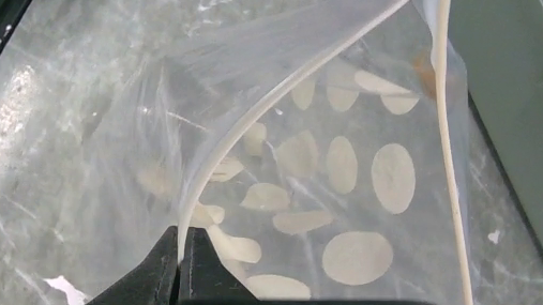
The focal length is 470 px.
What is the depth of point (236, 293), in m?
0.089
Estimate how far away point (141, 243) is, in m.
0.345
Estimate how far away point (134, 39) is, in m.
0.365
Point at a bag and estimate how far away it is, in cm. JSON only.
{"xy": [280, 140], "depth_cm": 37.5}
